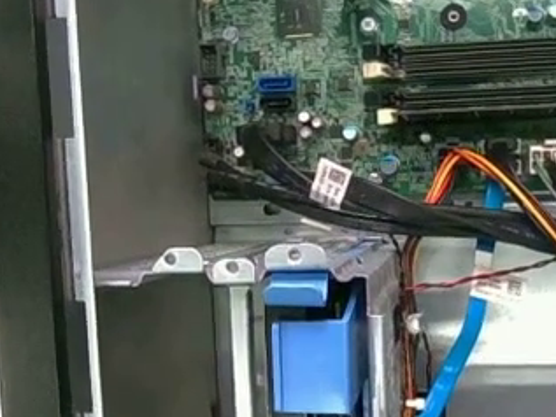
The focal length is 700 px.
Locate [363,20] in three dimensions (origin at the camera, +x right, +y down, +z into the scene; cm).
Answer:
(4.0, -8.7, 32.3)

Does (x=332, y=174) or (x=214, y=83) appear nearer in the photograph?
(x=332, y=174)

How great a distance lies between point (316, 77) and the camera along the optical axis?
0.332 m

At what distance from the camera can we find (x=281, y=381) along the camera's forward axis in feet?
0.634

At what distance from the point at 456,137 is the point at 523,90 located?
1.40 inches

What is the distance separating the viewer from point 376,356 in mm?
198

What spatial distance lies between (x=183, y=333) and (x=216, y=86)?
11.7 centimetres

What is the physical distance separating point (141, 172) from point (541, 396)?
21.9 cm

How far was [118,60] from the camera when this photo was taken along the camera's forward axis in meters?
0.233

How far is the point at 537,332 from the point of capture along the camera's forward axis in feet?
1.070

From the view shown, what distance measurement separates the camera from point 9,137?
194 mm

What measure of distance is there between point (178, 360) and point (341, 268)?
0.442ft

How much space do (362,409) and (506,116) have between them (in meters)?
0.159

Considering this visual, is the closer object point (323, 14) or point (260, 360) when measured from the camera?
point (260, 360)

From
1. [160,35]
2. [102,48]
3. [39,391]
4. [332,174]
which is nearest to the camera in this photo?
[39,391]

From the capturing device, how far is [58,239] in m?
0.196

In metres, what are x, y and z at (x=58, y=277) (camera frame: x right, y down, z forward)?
(-0.059, 0.019, 0.195)

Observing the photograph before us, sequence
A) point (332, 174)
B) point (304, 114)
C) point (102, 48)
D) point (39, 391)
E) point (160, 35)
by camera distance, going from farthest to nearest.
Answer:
point (304, 114)
point (160, 35)
point (332, 174)
point (102, 48)
point (39, 391)

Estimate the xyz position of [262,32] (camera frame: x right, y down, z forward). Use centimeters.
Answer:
(-0.7, -8.3, 33.8)

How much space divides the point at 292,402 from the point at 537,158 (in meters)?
0.158

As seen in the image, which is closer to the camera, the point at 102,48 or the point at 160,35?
the point at 102,48

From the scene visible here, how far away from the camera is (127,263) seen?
223 mm

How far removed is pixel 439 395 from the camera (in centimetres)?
26.9
